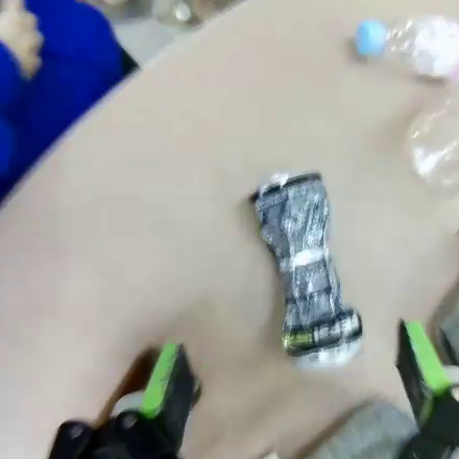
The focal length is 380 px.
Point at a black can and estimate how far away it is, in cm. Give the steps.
Pixel: (308, 282)
Endpoints: (286, 174), (329, 363)
Span in the image = √((329 − 286)² + (363 − 174)²) = 194 px
Actual span ≈ 12.8 cm
Depth = focal length × actual span / span in the image = 380 × 12.8 / 194 = 25.1 cm
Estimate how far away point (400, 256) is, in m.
0.30
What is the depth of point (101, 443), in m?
0.09
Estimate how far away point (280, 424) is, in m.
0.28
